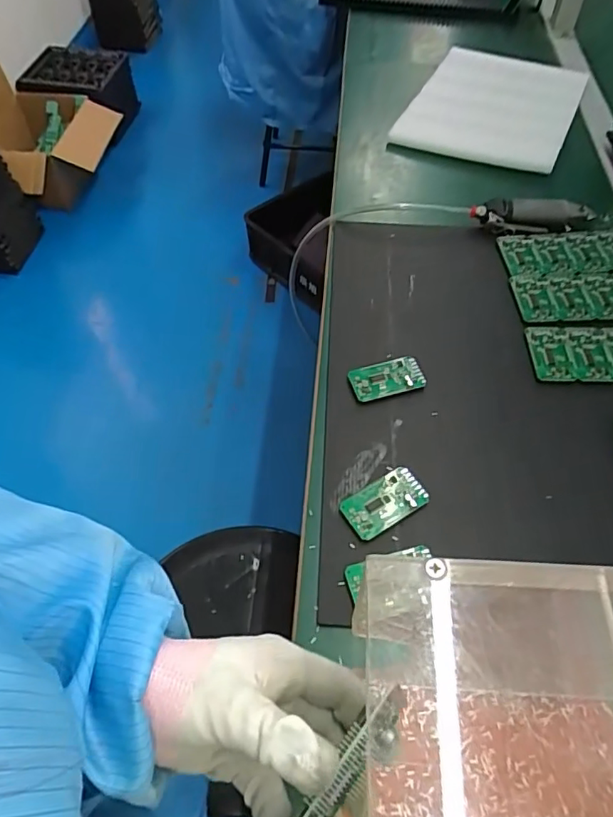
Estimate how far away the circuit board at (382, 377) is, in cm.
55.4
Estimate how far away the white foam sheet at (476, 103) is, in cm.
89.9
